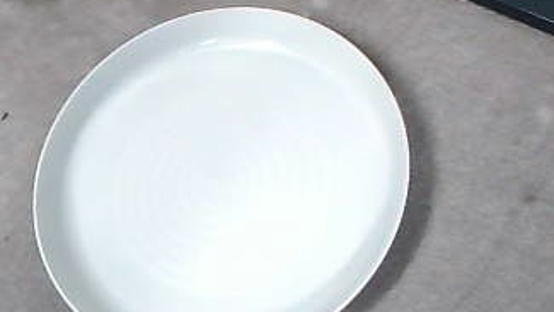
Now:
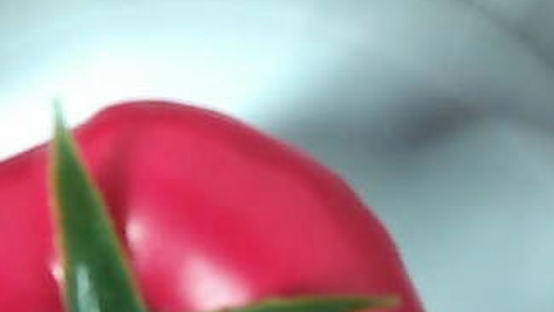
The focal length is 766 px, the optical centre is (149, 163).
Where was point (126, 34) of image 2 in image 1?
[174, 48]
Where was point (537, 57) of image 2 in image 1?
[336, 21]
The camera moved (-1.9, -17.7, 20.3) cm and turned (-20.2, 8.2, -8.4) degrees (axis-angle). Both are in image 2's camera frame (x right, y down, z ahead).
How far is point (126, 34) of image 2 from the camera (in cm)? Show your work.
Match in image 1: (174, 48)
Lens distortion: small
Without the rotation = (174, 48) rotated by (20.2, -8.2, 8.4) degrees = (100, -260)
Parallax in y = -260 - 34 = -294 px
Pixels from centre = -260 - 163 = -423 px
Depth = (focal length * move down - pixels from centre * move ahead) / parallax = (766 * (-17.7) - (-423) * 20.3) / (-294) = (-13558.2 - (-8586.9)) / (-294) = -4971.3 / (-294) = 16.9 cm
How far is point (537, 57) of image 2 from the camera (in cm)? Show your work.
Match in image 1: (336, 21)
Lens distortion: small
Without the rotation = (336, 21) rotated by (20.2, -8.2, 8.4) degrees = (281, -256)
Parallax in y = -256 - 57 = -313 px
Pixels from centre = -256 - 163 = -419 px
Depth = (focal length * move down - pixels from centre * move ahead) / parallax = (766 * (-17.7) - (-419) * 20.3) / (-313) = (-13558.2 - (-8505.7)) / (-313) = -5052.5 / (-313) = 16.1 cm
